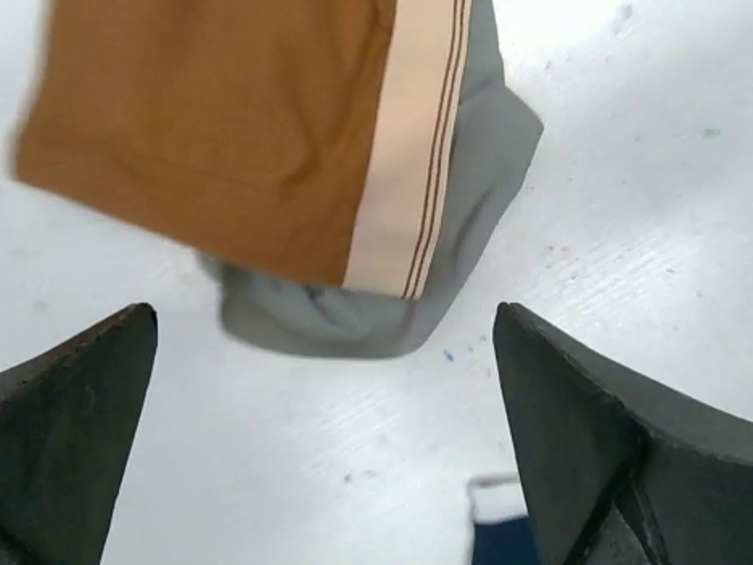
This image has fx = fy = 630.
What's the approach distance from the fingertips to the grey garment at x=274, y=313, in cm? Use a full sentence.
The approach-axis offset between the TCP and the grey garment at x=274, y=313 is 7.7 cm.

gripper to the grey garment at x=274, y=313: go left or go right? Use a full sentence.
To reach the grey garment at x=274, y=313, the hand has to go left.

